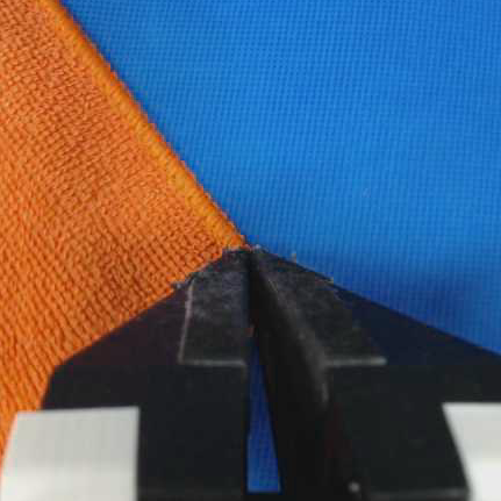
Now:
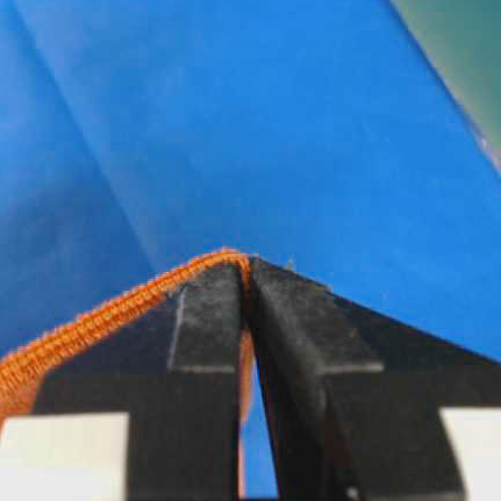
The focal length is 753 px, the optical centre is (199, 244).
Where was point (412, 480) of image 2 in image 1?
on the gripper
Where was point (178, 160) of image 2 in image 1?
out of view
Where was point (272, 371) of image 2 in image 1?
on the gripper
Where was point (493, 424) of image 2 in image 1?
on the gripper
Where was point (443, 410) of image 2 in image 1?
on the gripper
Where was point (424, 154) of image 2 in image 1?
out of view
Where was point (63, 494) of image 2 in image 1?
on the gripper
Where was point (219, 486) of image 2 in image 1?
on the gripper
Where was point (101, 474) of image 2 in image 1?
on the gripper
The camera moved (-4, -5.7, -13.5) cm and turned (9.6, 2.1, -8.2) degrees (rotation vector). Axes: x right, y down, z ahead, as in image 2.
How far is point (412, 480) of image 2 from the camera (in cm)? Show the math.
Match in image 1: it moves with the camera, so can't triangulate
Depth by eye ~ 7.6 cm
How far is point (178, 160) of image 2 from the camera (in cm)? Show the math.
Match in image 1: out of view, so can't triangulate
Depth by eye ~ 32.6 cm
